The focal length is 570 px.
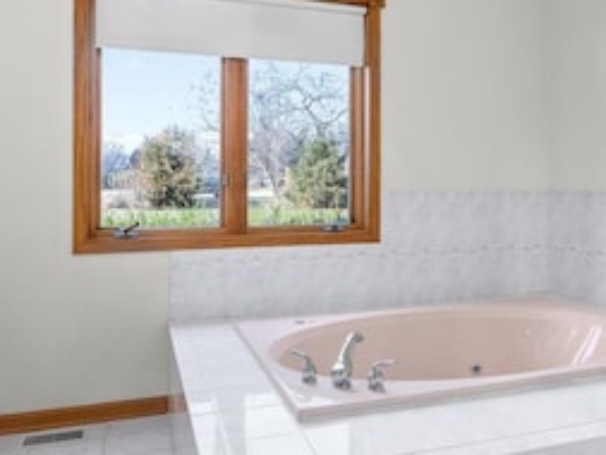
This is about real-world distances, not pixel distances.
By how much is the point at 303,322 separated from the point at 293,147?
91cm

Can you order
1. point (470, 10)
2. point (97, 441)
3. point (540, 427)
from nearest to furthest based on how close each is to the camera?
point (540, 427) < point (97, 441) < point (470, 10)

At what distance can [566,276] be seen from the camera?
10.2 feet

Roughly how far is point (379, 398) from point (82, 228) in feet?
5.25

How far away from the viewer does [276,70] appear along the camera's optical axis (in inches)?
114

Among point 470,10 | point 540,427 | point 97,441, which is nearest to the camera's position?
point 540,427

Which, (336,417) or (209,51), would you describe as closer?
(336,417)

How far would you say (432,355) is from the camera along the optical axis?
2780mm

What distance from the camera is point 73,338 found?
2.67 meters

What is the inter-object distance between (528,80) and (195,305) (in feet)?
7.20

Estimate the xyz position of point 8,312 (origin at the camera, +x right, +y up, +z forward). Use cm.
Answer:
(-128, -35, 258)

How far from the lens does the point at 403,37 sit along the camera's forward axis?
2.95 m

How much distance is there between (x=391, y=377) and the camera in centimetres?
271

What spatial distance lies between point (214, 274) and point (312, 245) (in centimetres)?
51

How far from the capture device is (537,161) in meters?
3.21

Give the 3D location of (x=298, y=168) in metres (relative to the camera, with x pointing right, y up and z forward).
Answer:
(-0.02, 0.32, 2.99)

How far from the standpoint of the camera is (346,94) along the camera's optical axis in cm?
302

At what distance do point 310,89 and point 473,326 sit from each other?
145cm

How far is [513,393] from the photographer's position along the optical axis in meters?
1.84

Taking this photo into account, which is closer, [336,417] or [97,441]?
[336,417]

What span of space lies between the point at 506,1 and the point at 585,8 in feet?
1.37

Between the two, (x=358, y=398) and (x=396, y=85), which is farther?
(x=396, y=85)

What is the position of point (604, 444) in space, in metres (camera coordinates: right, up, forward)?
(0.80, -0.56, 1.55)
